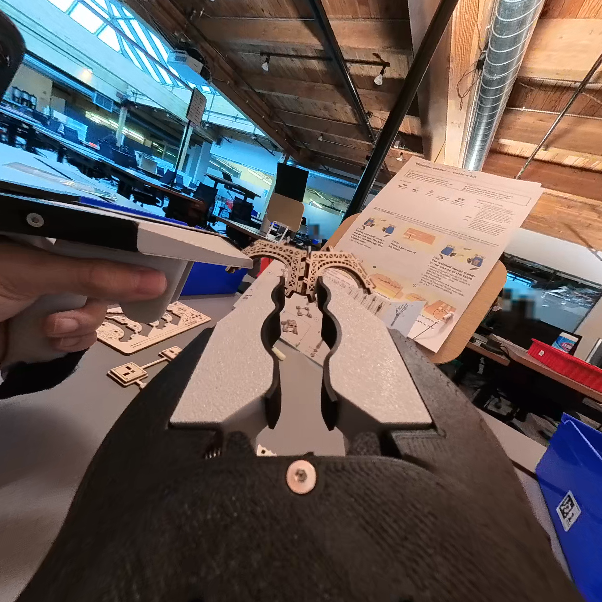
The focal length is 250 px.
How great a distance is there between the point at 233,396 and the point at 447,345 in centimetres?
43.6

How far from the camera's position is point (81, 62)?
170.71 inches

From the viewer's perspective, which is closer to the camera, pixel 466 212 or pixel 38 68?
pixel 466 212

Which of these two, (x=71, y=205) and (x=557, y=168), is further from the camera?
(x=557, y=168)

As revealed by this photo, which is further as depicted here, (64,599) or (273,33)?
(273,33)

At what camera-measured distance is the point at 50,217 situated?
0.108 meters

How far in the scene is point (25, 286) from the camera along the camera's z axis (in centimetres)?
11.7

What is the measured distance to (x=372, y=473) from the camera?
50mm

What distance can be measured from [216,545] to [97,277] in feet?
0.434

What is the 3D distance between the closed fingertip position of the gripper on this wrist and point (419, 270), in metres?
0.408

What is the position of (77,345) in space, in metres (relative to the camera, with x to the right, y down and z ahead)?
(-0.140, 0.028, 0.157)

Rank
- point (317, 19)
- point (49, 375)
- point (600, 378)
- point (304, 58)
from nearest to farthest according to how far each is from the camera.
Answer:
point (49, 375) → point (600, 378) → point (317, 19) → point (304, 58)

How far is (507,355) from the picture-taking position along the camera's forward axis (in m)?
1.490

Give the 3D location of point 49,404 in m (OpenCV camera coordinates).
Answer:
(-0.195, 0.080, 0.196)

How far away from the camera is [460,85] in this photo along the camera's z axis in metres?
2.500

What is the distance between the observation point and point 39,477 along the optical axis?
154 millimetres

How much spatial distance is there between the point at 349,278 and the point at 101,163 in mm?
4113

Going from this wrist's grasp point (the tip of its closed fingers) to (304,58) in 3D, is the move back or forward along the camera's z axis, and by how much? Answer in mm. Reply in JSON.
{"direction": "forward", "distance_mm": 3906}

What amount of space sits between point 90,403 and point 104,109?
6.956m

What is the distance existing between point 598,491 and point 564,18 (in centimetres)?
386.5

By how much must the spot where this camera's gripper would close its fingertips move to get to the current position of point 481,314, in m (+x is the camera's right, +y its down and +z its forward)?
(0.302, 0.038, 0.270)

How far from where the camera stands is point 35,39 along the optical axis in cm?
393.3

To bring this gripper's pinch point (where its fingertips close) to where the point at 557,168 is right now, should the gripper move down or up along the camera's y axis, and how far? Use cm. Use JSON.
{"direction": "up", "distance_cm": 212.3}

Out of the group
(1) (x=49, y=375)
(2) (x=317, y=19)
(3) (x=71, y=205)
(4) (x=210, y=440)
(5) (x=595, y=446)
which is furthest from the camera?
(2) (x=317, y=19)

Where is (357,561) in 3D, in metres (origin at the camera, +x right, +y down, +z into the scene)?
(0.009, 0.041, 0.040)

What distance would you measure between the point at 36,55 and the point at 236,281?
658.5 cm

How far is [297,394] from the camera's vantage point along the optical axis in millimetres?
338
